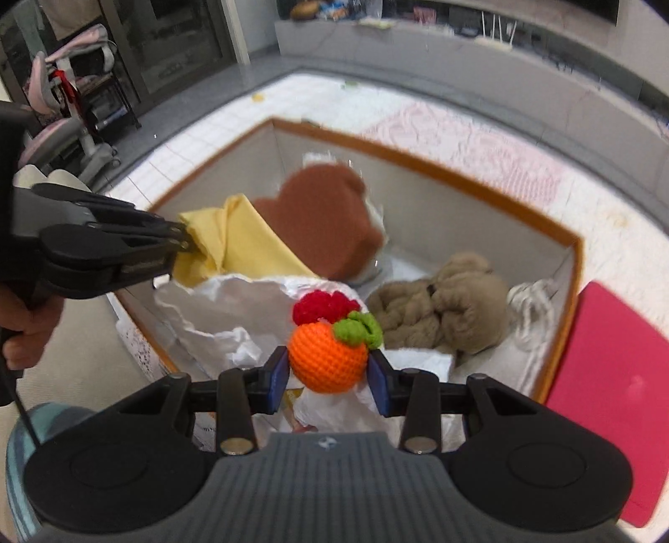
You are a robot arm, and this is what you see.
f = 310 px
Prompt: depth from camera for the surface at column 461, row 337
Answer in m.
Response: Around 0.17 metres.

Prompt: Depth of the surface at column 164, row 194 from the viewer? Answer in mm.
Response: Around 220 millimetres.

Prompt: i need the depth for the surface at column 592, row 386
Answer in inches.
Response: Around 4 inches.

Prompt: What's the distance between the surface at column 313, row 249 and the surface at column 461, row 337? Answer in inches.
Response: Around 4 inches.

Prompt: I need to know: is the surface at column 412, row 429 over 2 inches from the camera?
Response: Yes.

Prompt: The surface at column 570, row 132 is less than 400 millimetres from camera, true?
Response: No.

